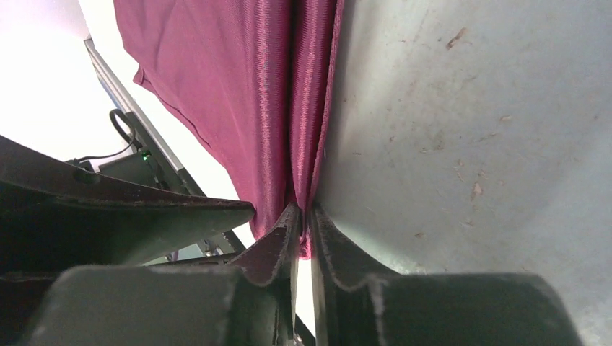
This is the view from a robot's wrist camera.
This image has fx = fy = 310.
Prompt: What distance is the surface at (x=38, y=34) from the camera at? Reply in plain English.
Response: Maybe 48.7 centimetres.

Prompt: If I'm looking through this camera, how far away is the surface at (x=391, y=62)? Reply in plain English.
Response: 8.7 centimetres.

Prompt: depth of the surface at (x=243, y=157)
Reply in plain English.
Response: Roughly 17.7 centimetres.

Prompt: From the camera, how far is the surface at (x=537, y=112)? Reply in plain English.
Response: Looks like 6.5 centimetres.

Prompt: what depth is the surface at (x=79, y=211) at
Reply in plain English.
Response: About 11.5 centimetres from the camera.

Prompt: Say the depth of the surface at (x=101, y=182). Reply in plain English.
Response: About 12.7 centimetres.

